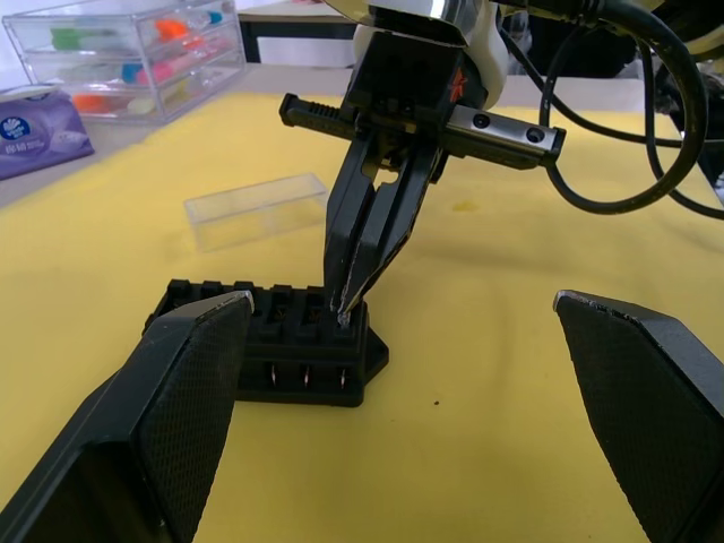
How far is point <405, 212> from where the picture was taken (millimeters)?

166 mm

dist point <286, 394> to point <405, 212> (millimeters)?

86 mm

Compute the norm of the vector from point <117, 94> to point <104, 106>. Report lengths in millimeters.

26 mm

Is point <320, 380> more in the foreground than point <209, 78>? Reply YES or NO.

YES

